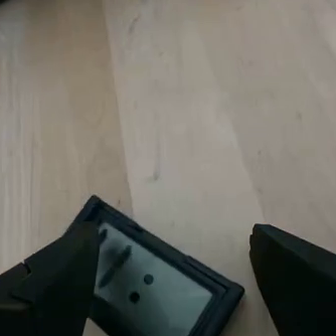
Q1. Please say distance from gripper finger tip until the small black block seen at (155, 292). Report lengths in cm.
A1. 2.0

